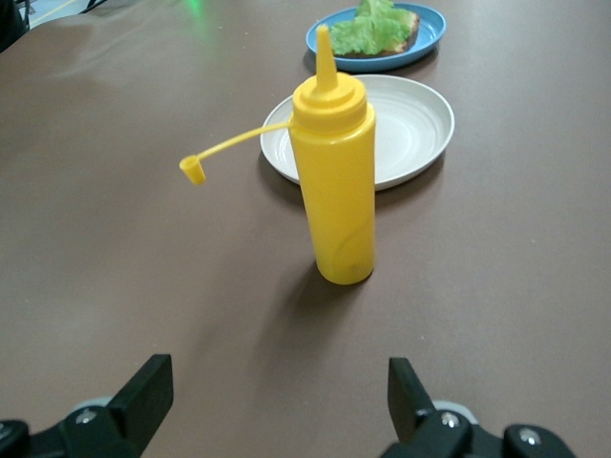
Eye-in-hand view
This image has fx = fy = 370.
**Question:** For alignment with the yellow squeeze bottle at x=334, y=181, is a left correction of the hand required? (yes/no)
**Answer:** no

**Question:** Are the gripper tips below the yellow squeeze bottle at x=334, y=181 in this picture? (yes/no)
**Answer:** yes

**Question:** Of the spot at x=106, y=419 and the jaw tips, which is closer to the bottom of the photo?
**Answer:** the spot at x=106, y=419

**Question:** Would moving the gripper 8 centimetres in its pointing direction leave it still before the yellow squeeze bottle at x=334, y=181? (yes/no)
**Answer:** no

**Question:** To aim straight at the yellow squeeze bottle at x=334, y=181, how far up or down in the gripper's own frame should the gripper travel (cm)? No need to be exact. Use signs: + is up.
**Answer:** +8

